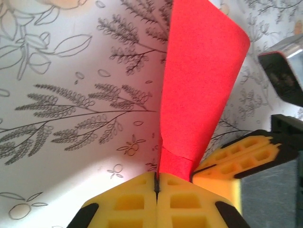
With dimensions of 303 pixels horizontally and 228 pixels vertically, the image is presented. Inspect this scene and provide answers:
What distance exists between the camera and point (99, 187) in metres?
0.11

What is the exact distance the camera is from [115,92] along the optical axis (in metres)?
0.11

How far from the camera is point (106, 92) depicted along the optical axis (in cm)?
10.7

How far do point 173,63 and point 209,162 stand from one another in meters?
0.08

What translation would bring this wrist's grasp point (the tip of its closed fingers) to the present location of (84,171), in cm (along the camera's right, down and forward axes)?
(-4.1, -0.2, 1.1)

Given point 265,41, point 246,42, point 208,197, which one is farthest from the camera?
point 265,41

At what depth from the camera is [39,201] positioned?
0.09m

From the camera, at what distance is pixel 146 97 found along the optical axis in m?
0.12

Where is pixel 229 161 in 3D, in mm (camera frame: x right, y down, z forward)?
(55, 34, 134)

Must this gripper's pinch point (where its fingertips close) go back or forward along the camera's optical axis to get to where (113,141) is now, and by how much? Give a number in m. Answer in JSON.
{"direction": "forward", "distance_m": 0.018}

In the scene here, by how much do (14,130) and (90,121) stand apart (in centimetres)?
3.6

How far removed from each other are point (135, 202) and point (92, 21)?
0.09 meters

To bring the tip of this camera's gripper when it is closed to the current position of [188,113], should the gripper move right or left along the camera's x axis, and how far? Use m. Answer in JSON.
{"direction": "right", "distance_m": 0.024}

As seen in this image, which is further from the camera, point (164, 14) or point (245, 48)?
point (245, 48)

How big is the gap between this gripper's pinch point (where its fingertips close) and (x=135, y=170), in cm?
3.1

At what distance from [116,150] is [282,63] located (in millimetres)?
114

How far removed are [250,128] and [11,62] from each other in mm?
194

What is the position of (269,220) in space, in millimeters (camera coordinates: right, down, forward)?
(73, 67, 115)

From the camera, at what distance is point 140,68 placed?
0.12 m

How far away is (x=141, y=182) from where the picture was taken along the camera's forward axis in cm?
8.0

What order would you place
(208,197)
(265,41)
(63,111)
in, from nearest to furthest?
(208,197)
(63,111)
(265,41)

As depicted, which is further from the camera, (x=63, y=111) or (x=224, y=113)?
(x=224, y=113)

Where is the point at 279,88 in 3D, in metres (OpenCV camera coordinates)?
(0.092, -0.019, 0.134)

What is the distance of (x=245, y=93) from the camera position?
0.17 m

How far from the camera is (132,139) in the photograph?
0.12 meters

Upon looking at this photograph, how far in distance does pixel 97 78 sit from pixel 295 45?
113mm
